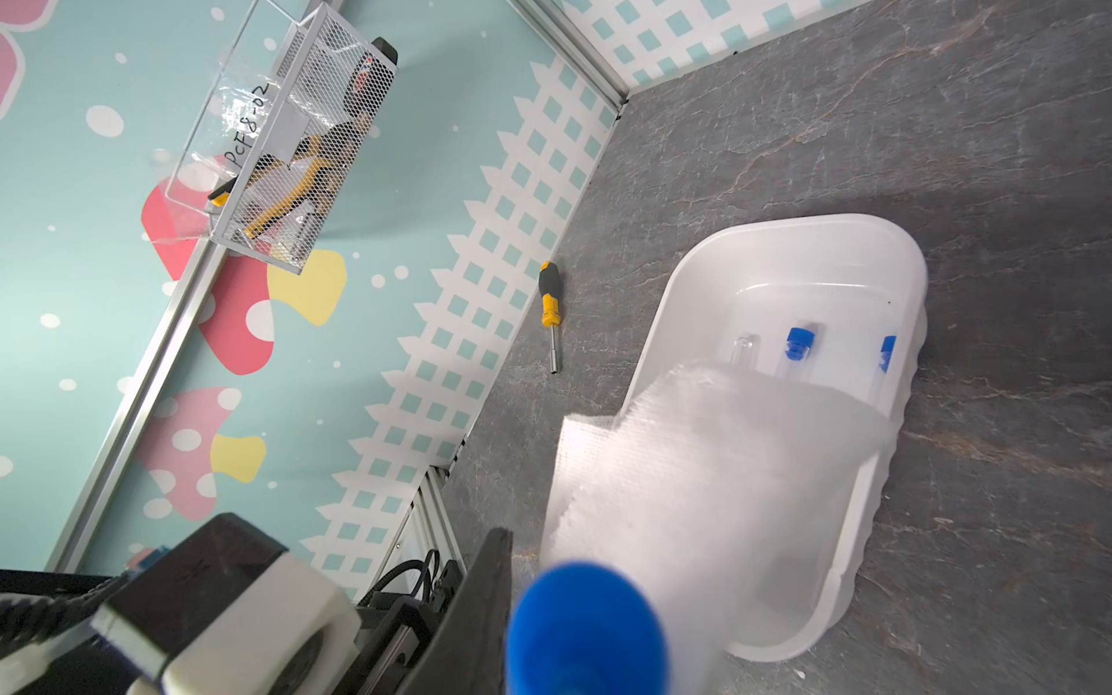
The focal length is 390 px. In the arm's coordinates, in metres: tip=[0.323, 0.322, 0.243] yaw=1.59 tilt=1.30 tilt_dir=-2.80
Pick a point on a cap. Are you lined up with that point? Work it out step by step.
Cap: at (587, 626)
Spot straight below the gripper: (823, 618)
Gap right in the picture ≈ 0.022 m, after correcting for the viewing angle (in raw pixels, the point is left of the landing spot)
Gap up in the picture ≈ -0.015 m
Picture right, in the arm's axes = (cos(yaw), sin(yaw)) = (cos(1.59), sin(1.59)) = (-0.019, 1.000)
Picture up, in the arm's axes = (-sin(yaw), cos(yaw)) = (-1.000, -0.019)
Move = gap right × picture right + gap up × picture up = 0.022 × (-0.019, 1.000) + (-0.015) × (-1.000, -0.019) = (0.015, 0.022) m
Target = tip + move = (0.323, 0.322) + (0.015, 0.022) = (0.338, 0.344) m
Length of the move = √(0.015² + 0.022²) = 0.027 m
Lined up (within 0.02 m)? 0.027 ≥ 0.02, so no
